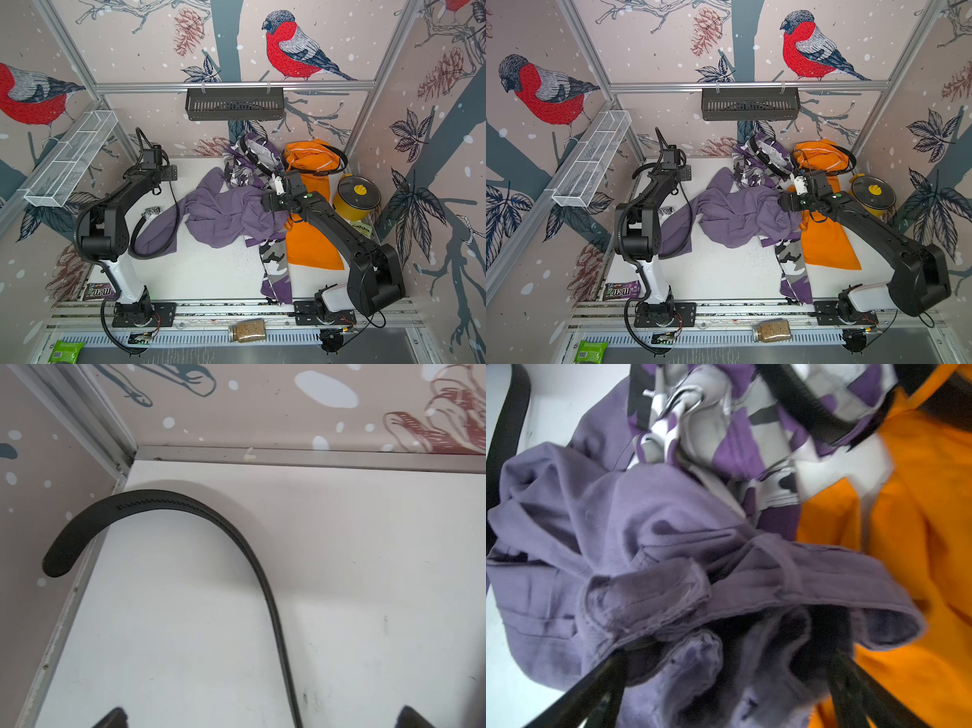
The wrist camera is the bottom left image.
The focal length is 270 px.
is it lined up with the belt at pixel x=268, y=598 within 0.8 inches or not
Reply YES or NO.
Answer:
NO
How far ahead of your fingertips is the belt at pixel x=268, y=598, counting only the way the gripper faces?
Answer:
5.6 inches
